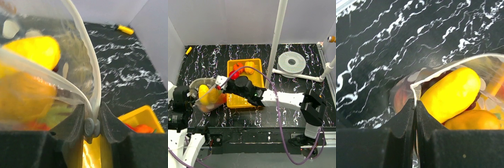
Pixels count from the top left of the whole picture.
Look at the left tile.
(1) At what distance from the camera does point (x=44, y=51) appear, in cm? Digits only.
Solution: 20.4
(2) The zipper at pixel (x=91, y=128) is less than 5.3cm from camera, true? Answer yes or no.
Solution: No
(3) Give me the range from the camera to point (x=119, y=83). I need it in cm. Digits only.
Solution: 50.3
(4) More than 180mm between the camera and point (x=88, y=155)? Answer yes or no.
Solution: Yes
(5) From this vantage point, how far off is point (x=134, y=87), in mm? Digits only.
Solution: 523
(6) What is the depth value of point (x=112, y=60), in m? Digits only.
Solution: 0.540
